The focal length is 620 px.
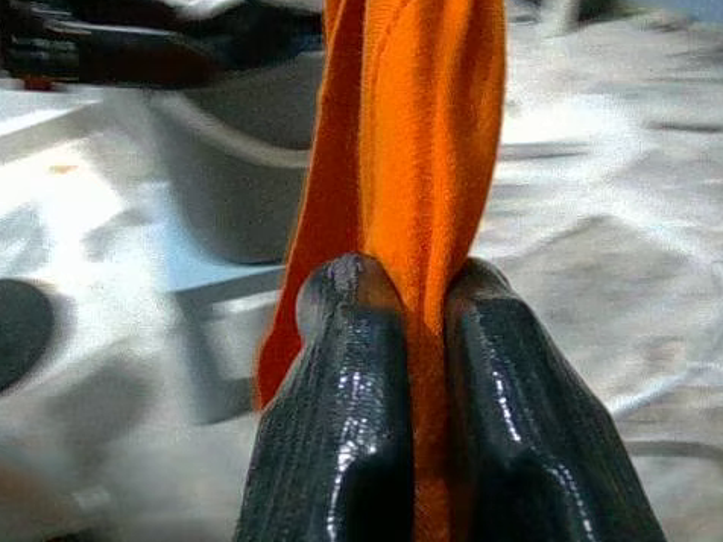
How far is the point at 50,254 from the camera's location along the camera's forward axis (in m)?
1.27

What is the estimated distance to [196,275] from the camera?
2.753 feet

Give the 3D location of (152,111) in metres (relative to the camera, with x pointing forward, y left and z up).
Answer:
(0.670, 0.227, 0.173)

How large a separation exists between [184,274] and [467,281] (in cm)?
80.7

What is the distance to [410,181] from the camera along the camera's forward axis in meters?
0.09

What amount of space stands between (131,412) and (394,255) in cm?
99.4

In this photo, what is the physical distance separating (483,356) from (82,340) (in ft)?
3.78

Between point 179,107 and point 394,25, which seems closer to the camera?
point 394,25

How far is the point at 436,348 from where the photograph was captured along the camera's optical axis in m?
0.08

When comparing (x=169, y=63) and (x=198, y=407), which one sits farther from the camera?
(x=198, y=407)

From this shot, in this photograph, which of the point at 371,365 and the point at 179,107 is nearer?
the point at 371,365

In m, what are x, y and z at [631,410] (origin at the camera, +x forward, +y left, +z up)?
(0.875, -0.385, -0.200)

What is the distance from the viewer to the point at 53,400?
100.4 cm

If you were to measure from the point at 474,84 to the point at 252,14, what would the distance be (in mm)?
582

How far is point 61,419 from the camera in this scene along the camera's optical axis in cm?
97.7

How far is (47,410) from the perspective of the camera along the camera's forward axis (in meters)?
0.99

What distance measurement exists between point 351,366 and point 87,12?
297 millimetres

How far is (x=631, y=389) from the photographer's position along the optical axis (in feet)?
3.16

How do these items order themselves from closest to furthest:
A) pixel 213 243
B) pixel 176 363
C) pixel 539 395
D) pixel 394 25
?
pixel 539 395
pixel 394 25
pixel 213 243
pixel 176 363

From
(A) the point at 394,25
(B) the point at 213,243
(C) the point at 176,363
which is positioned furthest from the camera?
(C) the point at 176,363

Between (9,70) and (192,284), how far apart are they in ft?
1.84

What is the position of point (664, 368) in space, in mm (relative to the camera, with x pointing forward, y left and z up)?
(988, -489, -157)

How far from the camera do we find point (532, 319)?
71 mm
